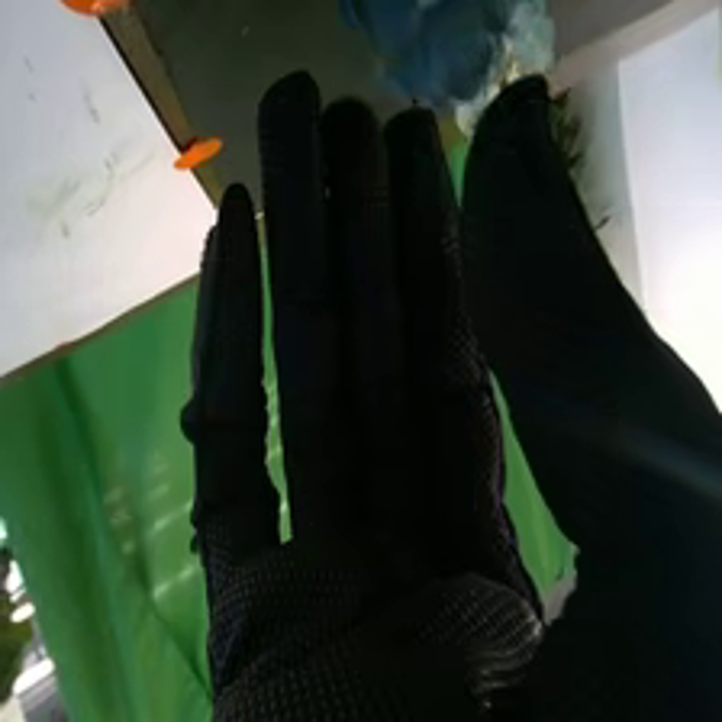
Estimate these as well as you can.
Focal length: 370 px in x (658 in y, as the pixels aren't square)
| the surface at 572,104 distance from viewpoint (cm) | 233.0 |
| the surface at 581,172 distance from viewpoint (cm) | 235.1 |
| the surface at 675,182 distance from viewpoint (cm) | 190.2 |
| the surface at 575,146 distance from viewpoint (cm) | 235.8 |
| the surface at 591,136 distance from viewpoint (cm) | 227.0 |
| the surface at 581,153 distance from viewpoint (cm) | 233.4 |
